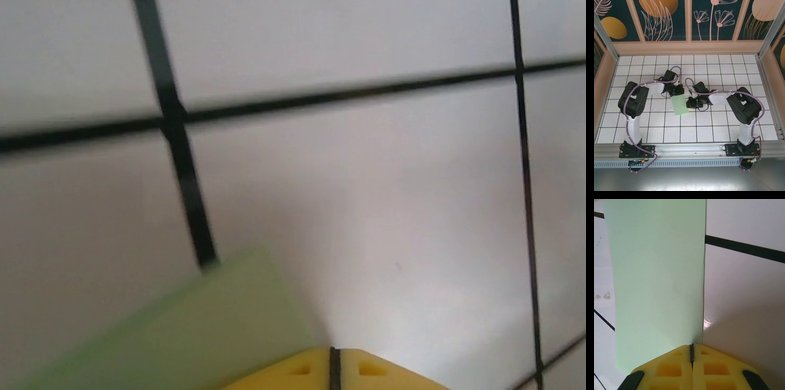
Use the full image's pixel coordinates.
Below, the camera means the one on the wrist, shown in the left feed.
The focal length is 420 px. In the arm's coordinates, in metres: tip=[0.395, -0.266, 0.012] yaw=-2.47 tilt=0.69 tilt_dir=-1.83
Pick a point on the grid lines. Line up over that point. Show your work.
Grid lines: at (176, 128)
Spot straight below the gripper: (328, 364)
Error right in the image ≈ -0.032 m
Error up in the image ≈ 0.051 m
Image right, in the arm's axes = (cos(yaw), sin(yaw)) = (cos(-2.47), sin(-2.47)) = (-0.783, -0.622)
Image up, in the arm's axes = (-sin(yaw), cos(yaw)) = (0.622, -0.783)
Move = error right * image right + error up * image up = -0.032 * (-0.783, -0.622) + 0.051 * (0.622, -0.783) = (0.057, -0.020) m
New position = tip + move = (0.395, -0.266) + (0.057, -0.020) = (0.452, -0.286) m
Length of the move = sqrt(0.057^2 + (-0.020)^2) = 0.060 m
Lined up before the move (within 0.02 m)? 0.060 >= 0.02, so no
